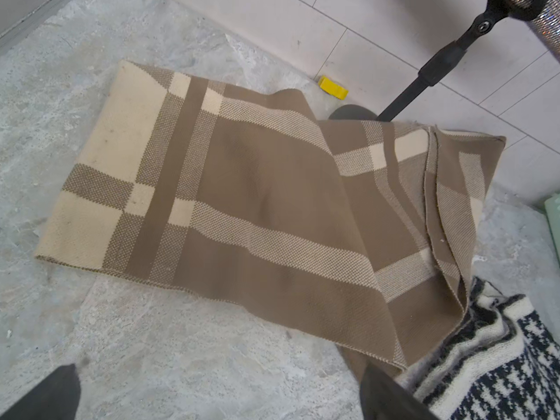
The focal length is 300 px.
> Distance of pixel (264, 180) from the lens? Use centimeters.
about 33.5 cm
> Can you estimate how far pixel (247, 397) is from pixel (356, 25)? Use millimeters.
about 459 mm
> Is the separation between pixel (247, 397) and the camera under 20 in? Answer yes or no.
yes
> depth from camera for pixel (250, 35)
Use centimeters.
about 46.8 cm
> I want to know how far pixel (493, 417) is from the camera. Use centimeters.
about 34.8 cm
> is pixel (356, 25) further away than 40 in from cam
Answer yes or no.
no
